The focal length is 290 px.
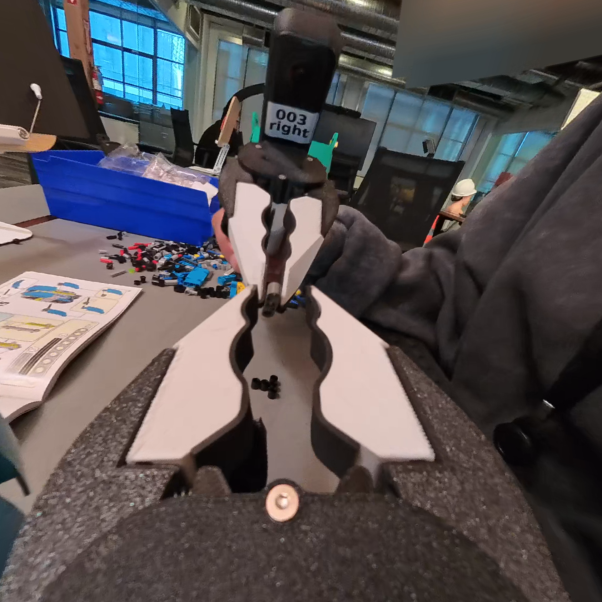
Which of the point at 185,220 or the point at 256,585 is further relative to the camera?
the point at 185,220

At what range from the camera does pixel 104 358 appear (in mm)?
241

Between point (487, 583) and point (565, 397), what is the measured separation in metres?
0.236

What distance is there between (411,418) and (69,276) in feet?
1.371

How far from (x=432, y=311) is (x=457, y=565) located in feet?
1.215

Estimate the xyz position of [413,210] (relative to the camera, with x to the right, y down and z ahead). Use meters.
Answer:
(0.516, -0.413, 1.395)

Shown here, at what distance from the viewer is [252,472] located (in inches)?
7.28

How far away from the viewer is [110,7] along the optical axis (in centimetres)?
493.9

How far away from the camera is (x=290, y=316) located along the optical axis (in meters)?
0.388

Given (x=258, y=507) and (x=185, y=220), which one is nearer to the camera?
(x=258, y=507)

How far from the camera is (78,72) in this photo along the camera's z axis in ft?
4.714

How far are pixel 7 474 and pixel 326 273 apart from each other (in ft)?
0.998

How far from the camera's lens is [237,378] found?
80 mm

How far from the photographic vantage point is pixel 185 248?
0.500 m

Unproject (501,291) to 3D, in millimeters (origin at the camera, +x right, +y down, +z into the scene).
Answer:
(188, -8, 284)

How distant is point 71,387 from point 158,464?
0.689 ft

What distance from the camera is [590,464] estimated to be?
0.196 meters

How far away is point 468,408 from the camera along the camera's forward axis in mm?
305

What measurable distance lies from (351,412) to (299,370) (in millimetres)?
226

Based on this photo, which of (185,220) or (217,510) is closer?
(217,510)

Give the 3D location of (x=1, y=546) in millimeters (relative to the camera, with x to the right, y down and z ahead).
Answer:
(-66, 54, 57)
